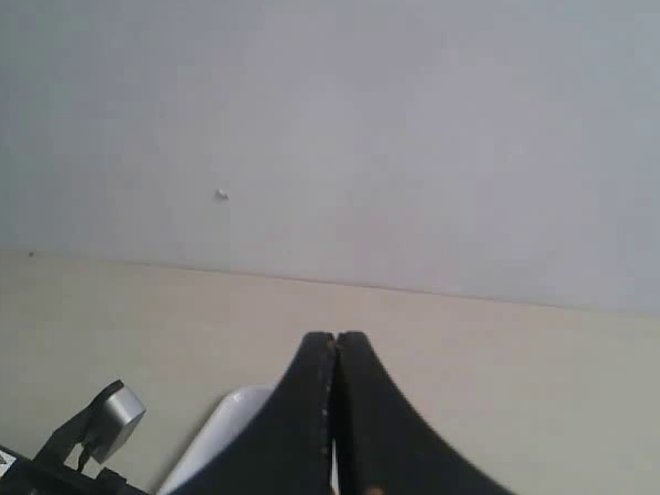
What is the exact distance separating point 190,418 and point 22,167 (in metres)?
0.545

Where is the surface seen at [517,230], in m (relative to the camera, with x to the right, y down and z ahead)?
(0.210, -0.019, 0.608)

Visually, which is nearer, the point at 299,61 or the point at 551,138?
the point at 551,138

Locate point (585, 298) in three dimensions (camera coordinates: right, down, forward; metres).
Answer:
(0.290, 0.058, 0.620)

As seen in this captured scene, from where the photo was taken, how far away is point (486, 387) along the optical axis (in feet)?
1.769

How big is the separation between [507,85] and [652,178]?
16.8cm

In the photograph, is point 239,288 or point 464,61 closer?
point 464,61

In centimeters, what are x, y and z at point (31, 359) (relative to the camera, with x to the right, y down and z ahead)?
(-35.6, 13.2, 66.2)

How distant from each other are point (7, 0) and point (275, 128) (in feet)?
1.323

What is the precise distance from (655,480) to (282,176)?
486mm

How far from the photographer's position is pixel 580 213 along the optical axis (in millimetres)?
574

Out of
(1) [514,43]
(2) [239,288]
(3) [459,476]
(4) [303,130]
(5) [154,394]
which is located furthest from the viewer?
(2) [239,288]

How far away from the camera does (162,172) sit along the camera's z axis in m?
0.756

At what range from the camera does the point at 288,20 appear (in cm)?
58.3

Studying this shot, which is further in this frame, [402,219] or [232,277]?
[232,277]

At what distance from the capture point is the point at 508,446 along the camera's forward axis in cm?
47.6

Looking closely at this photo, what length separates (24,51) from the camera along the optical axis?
0.738 meters

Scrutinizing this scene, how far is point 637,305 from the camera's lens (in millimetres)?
603

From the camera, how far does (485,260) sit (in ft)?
2.104

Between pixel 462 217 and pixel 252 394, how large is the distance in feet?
0.990

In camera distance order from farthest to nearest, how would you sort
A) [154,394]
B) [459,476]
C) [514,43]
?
[154,394]
[514,43]
[459,476]

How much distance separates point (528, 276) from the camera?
0.632 metres

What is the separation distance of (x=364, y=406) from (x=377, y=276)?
625mm
